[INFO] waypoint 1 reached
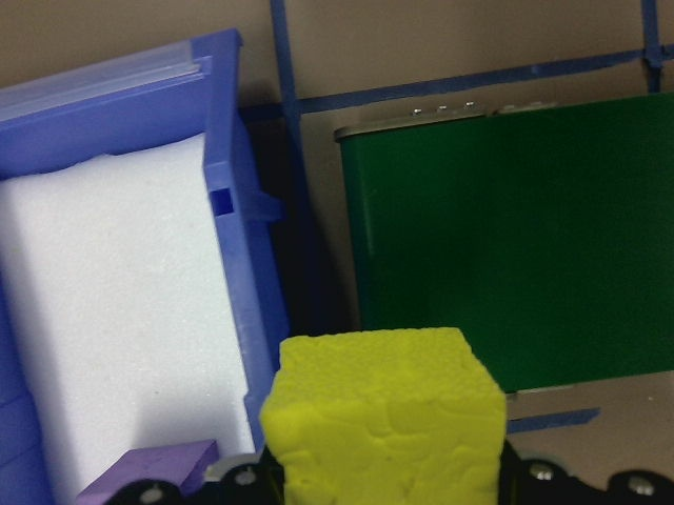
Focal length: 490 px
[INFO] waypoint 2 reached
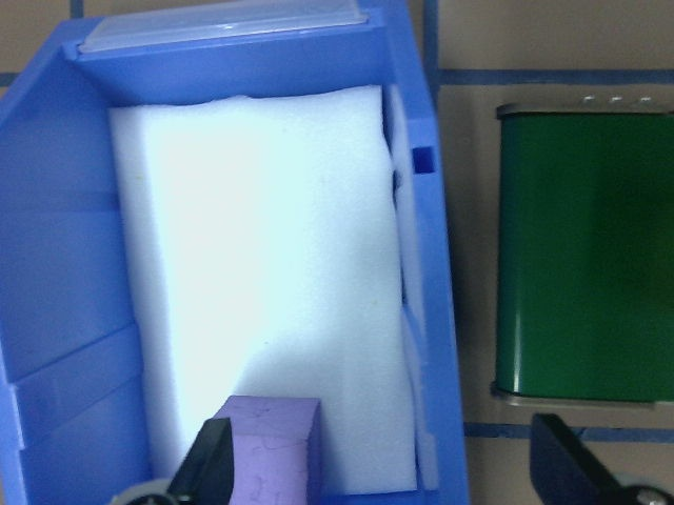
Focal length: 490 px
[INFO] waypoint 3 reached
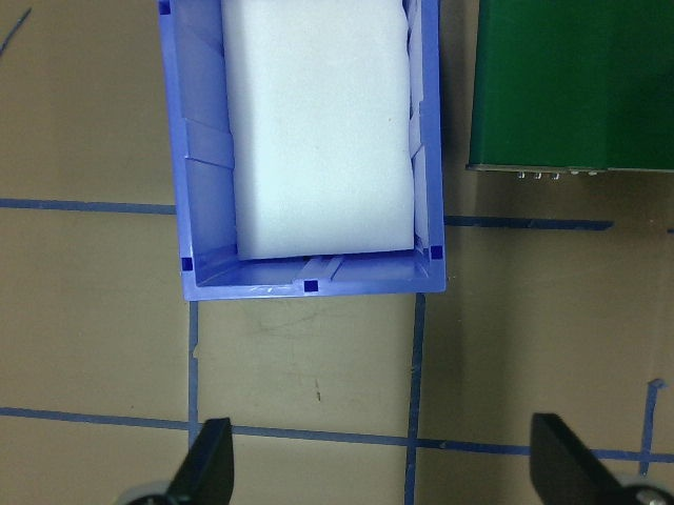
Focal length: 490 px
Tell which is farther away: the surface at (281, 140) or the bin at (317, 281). the surface at (281, 140)
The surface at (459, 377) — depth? approx. 50.9 cm
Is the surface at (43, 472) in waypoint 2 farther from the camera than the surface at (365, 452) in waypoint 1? yes
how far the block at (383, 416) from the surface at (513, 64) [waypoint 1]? approx. 28.7 cm
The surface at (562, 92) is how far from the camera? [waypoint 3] approx. 40.3 cm
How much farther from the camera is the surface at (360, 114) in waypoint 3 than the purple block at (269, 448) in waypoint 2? 20.6 cm
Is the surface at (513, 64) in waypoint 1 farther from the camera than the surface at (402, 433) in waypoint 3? no
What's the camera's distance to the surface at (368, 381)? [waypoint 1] approx. 12.3 cm
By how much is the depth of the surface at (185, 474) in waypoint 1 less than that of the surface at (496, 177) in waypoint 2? 4.9 cm
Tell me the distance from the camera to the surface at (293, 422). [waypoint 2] approx. 27.1 cm
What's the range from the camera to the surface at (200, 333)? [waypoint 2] approx. 30.9 cm
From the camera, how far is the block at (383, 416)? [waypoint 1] approx. 11.6 cm
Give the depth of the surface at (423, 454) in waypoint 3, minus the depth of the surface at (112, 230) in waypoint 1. 21.3 cm
